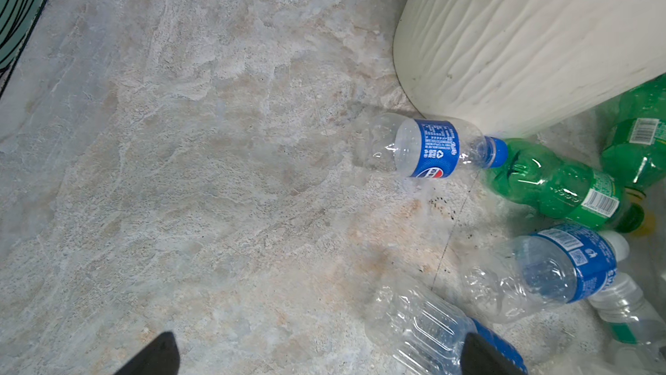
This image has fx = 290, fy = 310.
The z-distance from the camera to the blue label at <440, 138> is 28.4cm.
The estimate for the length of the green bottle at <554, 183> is 14.8cm.
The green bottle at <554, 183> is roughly 6.0cm across.
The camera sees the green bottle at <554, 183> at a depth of 29.1cm.
